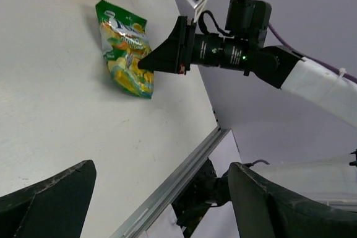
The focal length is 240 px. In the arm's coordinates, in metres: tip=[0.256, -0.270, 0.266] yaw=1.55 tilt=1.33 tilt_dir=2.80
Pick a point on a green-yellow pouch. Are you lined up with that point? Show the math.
Green-yellow pouch: at (122, 42)
Spot straight below the gripper: (6, 187)
Offset right in the picture ~ 0.121 m
Offset up in the picture ~ 0.260 m
Picture right, in the arm's axes = (cos(yaw), sin(yaw)) = (cos(1.55), sin(1.55)) = (0.021, 1.000)
Picture up, in the arm's axes = (-sin(yaw), cos(yaw)) = (-1.000, 0.021)
Move = offset right * picture right + offset up * picture up = 0.121 * (0.021, 1.000) + 0.260 * (-1.000, 0.021) = (-0.257, 0.126) m
Target = tip + move = (0.256, -0.270) + (-0.257, 0.126) = (-0.001, -0.144) m
Length of the move = sqrt((-0.257)**2 + 0.126**2) = 0.286 m
Lined up (within 0.02 m)? 0.286 >= 0.02, so no
